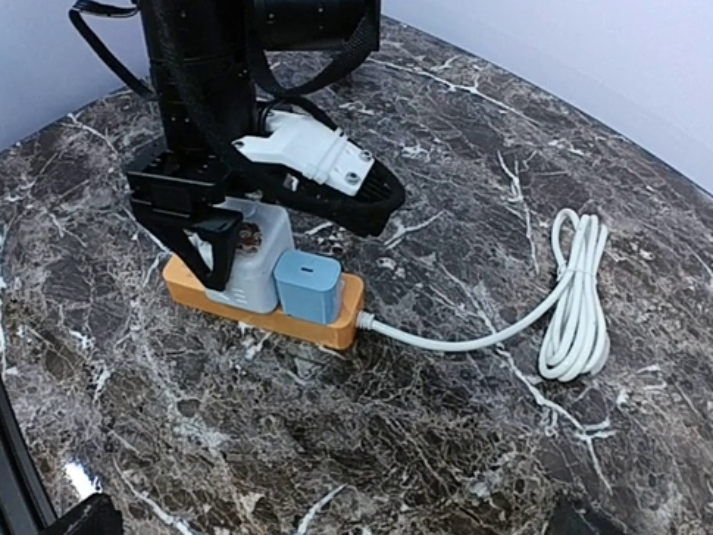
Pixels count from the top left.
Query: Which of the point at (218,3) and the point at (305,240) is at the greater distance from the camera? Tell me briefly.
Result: Farther: the point at (305,240)
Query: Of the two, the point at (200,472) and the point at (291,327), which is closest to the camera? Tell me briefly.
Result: The point at (200,472), I think.
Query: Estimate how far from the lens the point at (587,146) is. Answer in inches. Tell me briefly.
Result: Looks like 21 in.
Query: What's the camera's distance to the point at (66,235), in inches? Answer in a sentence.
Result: The depth is 18 in.
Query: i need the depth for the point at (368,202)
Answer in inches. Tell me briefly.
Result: 11 in from the camera.
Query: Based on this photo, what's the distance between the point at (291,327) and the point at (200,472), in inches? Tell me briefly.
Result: About 5 in.
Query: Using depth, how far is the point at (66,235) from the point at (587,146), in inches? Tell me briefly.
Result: Just about 23 in.
